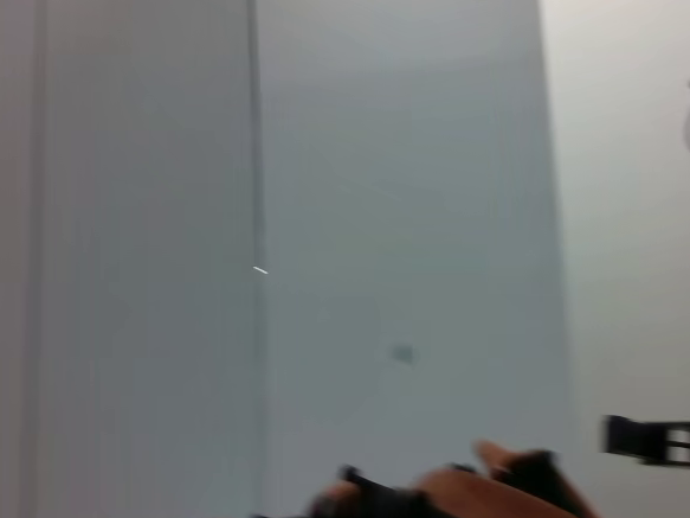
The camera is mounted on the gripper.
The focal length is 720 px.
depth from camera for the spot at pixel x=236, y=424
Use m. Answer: Close to 0.915 m.
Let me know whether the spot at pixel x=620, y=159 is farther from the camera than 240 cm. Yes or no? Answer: no
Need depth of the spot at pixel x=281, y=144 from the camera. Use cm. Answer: Roughly 102.2 cm.
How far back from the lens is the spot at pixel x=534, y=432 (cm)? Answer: Its depth is about 86.9 cm.
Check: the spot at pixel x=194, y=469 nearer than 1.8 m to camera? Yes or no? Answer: yes
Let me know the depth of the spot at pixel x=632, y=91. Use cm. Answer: The depth is 132.4 cm.
